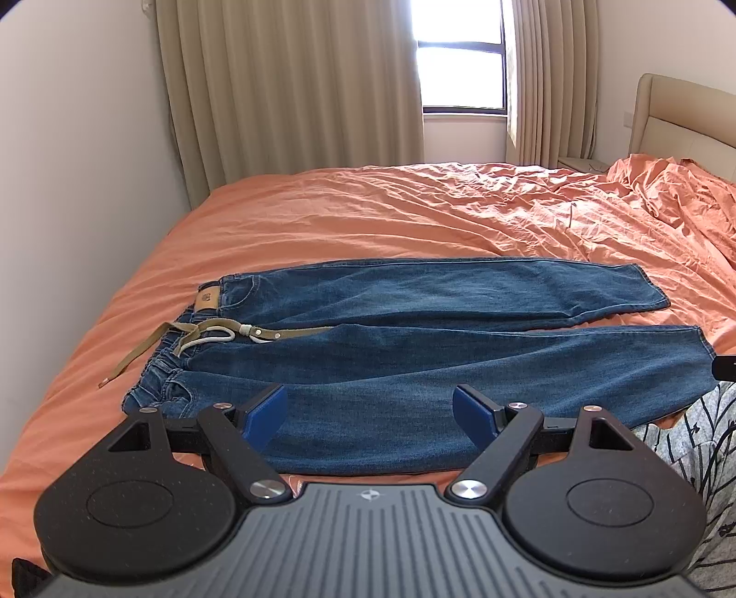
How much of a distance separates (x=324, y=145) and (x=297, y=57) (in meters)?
0.530

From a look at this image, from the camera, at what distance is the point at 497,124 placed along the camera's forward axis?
1.803 metres

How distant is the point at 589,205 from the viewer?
2.999 feet

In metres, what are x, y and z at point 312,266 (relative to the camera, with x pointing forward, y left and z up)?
(0.655, 0.107, 0.076)

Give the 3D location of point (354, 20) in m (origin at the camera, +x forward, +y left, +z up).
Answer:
(1.321, 0.068, 1.457)

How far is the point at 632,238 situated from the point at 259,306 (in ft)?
3.134

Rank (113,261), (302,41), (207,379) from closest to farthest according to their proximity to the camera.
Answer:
1. (207,379)
2. (113,261)
3. (302,41)

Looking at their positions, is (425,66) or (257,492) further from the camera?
(425,66)

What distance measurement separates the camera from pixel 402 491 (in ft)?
0.198

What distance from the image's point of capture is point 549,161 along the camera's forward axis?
1.802m

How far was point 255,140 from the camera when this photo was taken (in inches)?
66.29

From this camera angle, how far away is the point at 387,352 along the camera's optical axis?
45.6cm

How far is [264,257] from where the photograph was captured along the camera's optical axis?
0.713m

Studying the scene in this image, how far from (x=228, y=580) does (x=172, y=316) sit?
0.619 metres

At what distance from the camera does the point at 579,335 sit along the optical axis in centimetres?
45.8

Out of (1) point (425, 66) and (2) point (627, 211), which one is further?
(1) point (425, 66)

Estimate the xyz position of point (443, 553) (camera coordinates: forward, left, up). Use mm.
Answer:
(44, -12, -40)

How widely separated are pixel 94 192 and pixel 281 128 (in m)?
1.038

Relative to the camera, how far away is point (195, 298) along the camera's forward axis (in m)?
0.604

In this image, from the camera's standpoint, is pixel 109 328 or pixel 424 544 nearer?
pixel 424 544

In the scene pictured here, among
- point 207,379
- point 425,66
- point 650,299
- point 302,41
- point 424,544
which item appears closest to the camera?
point 424,544

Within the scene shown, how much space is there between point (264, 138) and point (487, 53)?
4.695 feet

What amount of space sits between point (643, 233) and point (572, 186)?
0.400 m
